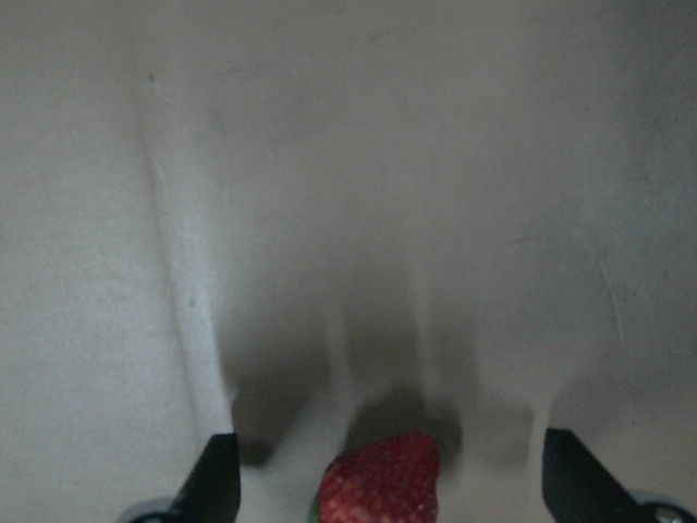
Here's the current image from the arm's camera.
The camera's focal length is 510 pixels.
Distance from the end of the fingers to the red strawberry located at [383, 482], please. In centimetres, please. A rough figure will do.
4 cm in a straight line.
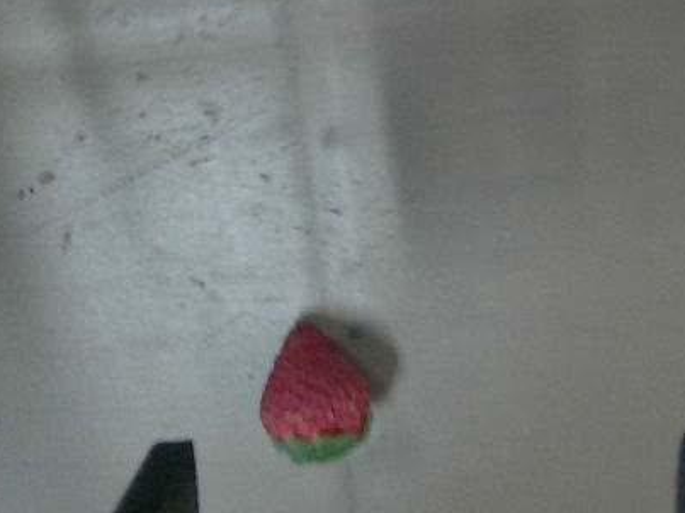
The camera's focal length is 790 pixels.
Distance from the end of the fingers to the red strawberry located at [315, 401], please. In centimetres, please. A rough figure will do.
6 cm in a straight line.
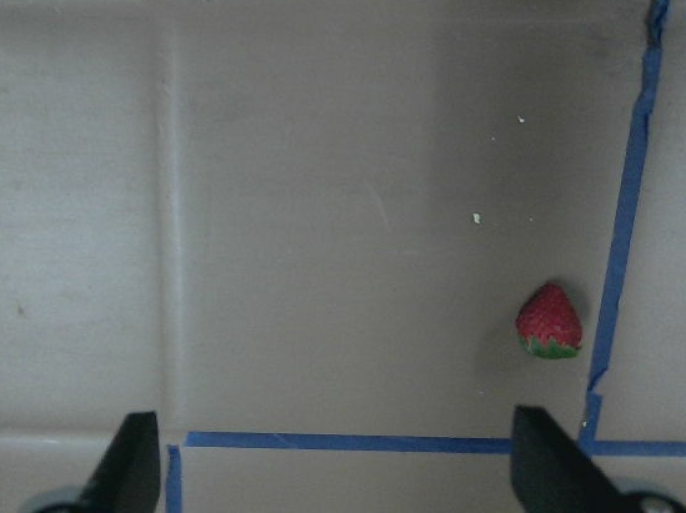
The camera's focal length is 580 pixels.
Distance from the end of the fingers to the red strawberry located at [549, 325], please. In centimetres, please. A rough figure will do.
16 cm in a straight line.
